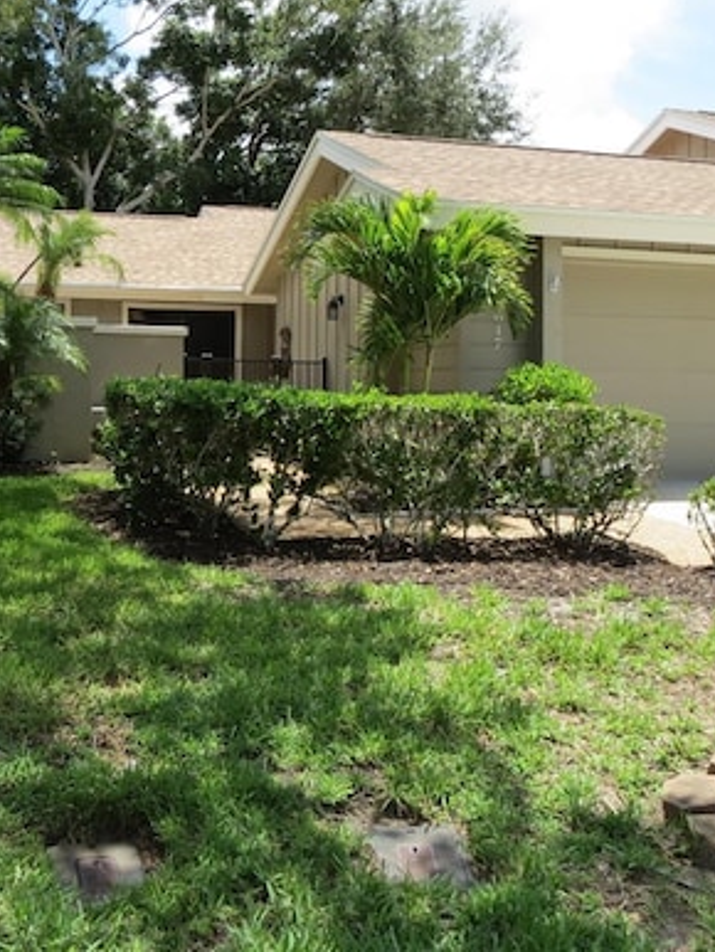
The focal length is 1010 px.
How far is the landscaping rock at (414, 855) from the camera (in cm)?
282.2
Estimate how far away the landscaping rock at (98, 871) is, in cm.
267.6
